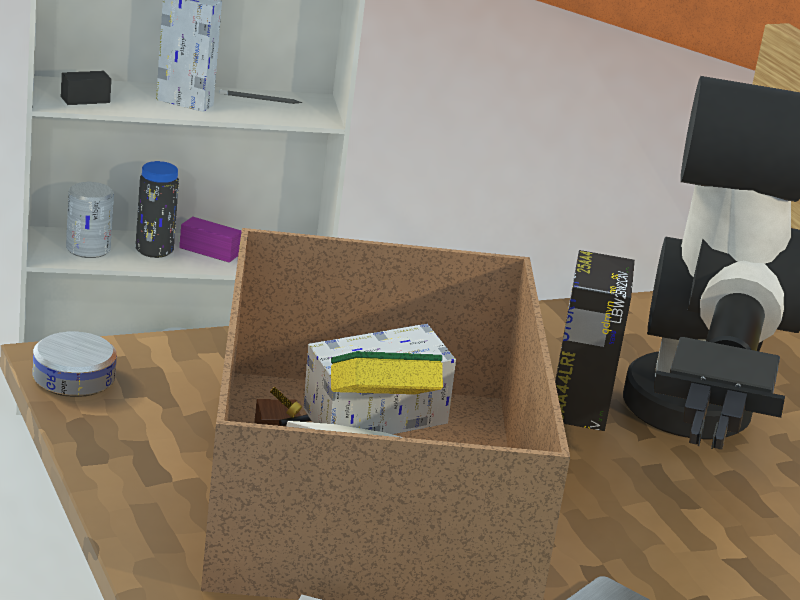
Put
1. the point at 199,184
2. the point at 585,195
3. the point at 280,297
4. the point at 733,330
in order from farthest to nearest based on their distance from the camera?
the point at 585,195 → the point at 199,184 → the point at 280,297 → the point at 733,330

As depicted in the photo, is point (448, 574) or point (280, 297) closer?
point (448, 574)

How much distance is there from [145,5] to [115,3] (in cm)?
4.8

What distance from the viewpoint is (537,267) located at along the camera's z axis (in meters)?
3.93

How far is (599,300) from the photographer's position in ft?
6.20

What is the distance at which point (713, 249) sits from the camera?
6.165 feet

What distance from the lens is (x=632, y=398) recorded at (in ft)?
6.52

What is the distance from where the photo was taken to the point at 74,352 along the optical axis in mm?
1892

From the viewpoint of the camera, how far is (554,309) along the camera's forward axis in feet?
7.23

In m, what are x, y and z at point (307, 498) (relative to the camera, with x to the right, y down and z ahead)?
(-0.079, 0.169, 1.569)

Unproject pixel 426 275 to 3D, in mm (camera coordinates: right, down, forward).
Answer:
(28, -26, 1915)

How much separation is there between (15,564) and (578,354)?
46.19 inches

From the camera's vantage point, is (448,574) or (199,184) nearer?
(448,574)

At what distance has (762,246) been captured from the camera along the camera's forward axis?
6.110 ft

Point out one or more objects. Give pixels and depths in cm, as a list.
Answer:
- box (593, 338): 190.7 cm
- sponge (386, 373): 165.6 cm

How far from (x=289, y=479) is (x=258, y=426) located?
0.186ft

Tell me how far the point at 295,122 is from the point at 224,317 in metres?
0.46

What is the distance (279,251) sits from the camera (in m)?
1.90
